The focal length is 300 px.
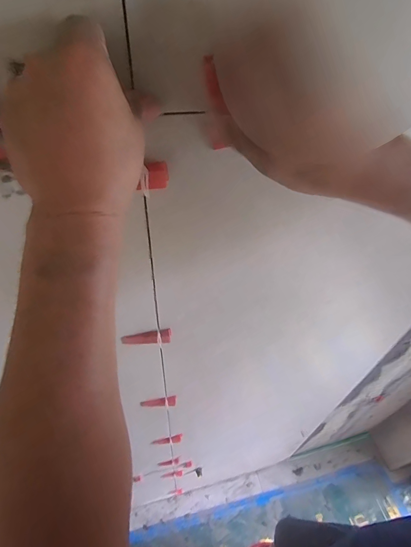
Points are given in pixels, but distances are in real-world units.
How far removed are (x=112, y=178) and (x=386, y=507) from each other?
6.687ft

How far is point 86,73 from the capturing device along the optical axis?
16.2 centimetres

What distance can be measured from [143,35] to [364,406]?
1465mm

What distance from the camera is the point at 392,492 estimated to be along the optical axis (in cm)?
153.3

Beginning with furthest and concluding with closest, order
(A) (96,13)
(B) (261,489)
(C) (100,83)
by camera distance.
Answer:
(B) (261,489) > (A) (96,13) > (C) (100,83)

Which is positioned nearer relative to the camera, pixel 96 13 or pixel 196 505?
pixel 96 13

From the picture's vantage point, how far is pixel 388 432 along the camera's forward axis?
1.598 meters

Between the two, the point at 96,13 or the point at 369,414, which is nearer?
the point at 96,13

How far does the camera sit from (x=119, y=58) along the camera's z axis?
0.732 ft

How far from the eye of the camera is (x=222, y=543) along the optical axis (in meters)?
1.305

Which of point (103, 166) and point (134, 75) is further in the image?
point (134, 75)

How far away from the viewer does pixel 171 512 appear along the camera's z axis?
1.407 m

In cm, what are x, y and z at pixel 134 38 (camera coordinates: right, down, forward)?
(-5.1, -16.7, 21.5)

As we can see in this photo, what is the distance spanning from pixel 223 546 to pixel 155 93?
1.697 metres

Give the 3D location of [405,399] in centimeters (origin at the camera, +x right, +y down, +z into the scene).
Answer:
(84.8, 53.6, 128.5)

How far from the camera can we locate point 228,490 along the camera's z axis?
58.45 inches

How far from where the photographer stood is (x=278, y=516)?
1416mm

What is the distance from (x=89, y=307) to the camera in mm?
171

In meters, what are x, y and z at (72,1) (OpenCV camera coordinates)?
(-0.085, -0.174, 0.193)

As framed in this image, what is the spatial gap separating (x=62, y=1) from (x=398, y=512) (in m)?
2.144

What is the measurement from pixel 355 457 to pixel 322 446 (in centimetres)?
17.8

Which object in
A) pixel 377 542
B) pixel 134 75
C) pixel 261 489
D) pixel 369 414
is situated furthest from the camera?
pixel 261 489

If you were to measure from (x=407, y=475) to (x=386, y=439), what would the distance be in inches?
8.44
